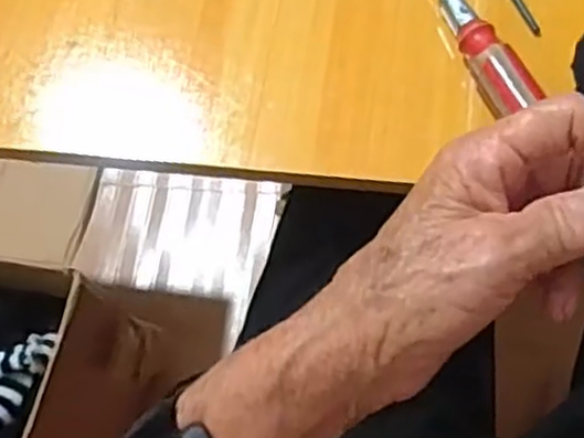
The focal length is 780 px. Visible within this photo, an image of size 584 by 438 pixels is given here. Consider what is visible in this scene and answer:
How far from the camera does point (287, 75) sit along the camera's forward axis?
1.324ft

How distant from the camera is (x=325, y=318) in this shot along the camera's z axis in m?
0.264

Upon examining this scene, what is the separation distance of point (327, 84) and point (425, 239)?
0.166 meters

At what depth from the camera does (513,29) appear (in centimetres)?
39.6

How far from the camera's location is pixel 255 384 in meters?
0.270

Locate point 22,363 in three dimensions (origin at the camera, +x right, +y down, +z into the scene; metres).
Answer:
(-0.197, 0.106, 0.632)

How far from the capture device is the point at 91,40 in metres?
0.425

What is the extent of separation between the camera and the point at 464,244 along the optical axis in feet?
0.811

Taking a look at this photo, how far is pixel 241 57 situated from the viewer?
1.345ft

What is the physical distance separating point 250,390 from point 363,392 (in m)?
0.038

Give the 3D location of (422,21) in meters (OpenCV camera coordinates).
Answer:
(0.069, -0.105, 0.402)

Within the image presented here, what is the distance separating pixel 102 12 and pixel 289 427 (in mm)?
264

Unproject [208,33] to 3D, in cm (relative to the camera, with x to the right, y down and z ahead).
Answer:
(-4.4, -10.0, 42.0)

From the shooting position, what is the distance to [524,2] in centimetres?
40.1

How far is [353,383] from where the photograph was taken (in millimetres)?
266
